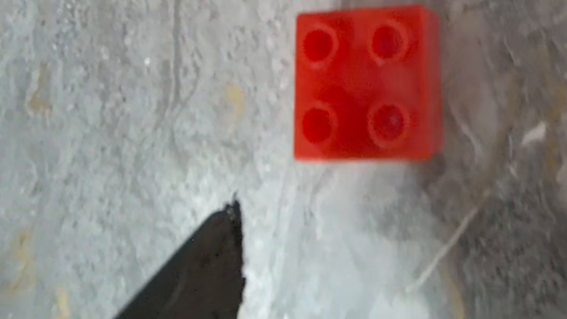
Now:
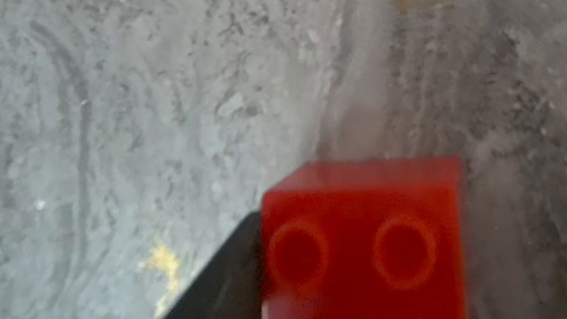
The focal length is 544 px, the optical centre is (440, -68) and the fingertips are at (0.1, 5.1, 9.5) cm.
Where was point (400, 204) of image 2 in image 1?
[386, 14]
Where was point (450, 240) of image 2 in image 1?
[417, 33]
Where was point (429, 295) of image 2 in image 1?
[403, 67]
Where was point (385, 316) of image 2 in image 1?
[374, 81]
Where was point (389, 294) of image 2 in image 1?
[376, 67]
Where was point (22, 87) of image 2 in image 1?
out of view
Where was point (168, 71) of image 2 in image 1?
out of view
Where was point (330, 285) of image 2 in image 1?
[337, 62]
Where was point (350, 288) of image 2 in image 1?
[350, 64]
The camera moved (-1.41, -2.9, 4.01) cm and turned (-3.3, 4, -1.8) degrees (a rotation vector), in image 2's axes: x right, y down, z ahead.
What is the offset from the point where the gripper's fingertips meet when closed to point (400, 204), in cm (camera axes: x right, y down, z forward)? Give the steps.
In image 1: (386, 14)
Lens distortion: small
Corrected for the turn = (386, 14) rotated by (3.3, -4, 1.8) degrees = (346, -20)
Parallax in y = -20 − 204 = -224 px
Pixels from centre = -20 − (-68) = 48 px
Depth = (focal length × move down − pixels from centre × move ahead) / parallax = (544 × (-2.9) − 48 × 4.01) / (-224) = (-1577.6 − 192.48) / (-224) = -1770.08 / (-224) = 7.9 cm
Right of the camera ≈ -0.6 cm
Down from the camera ≈ 3.7 cm
Offset = (right, down, depth) − fingertips = (-0.6, 3.7, 7.9) − (0.1, 5.1, 9.5) = (-0.7, -1.4, -1.6) cm
Would closing now pinch that exact spot? no
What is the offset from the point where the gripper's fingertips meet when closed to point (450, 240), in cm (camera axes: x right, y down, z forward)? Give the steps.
In image 1: (417, 33)
Lens distortion: small
Corrected for the turn = (417, 33) rotated by (3.3, -4, 1.8) degrees = (376, 0)
Parallax in y = 0 − 240 = -240 px
Pixels from centre = 0 − (-68) = 68 px
Depth = (focal length × move down − pixels from centre × move ahead) / parallax = (544 × (-2.9) − 68 × 4.01) / (-240) = (-1577.6 − 272.68) / (-240) = -1850.28 / (-240) = 7.7 cm
Right of the camera ≈ 0.1 cm
Down from the camera ≈ 4.1 cm
Offset = (right, down, depth) − fingertips = (0.1, 4.1, 7.7) − (0.1, 5.1, 9.5) = (0.0, -1.0, -1.8) cm
Would closing now pinch that exact spot? maybe
